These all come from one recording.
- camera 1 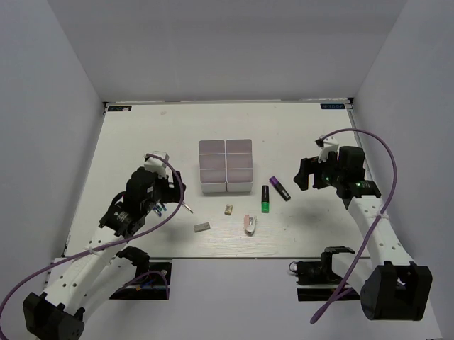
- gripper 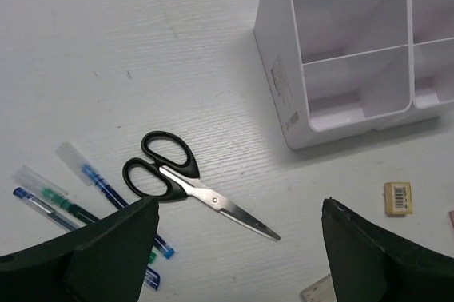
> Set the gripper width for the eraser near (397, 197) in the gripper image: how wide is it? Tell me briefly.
The width of the eraser near (397, 197) in the gripper image is 25 millimetres.
